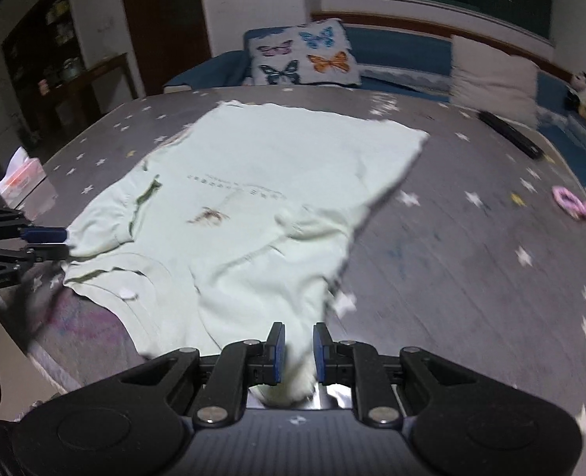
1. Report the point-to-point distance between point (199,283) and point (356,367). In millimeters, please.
176 mm
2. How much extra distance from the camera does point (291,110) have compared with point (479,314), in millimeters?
288 mm
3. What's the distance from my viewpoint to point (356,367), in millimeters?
78 mm
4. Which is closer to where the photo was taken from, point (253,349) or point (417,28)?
point (253,349)
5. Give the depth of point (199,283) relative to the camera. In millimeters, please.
226 mm
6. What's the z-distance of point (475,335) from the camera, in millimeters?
187 mm
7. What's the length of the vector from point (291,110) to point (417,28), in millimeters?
1910 mm
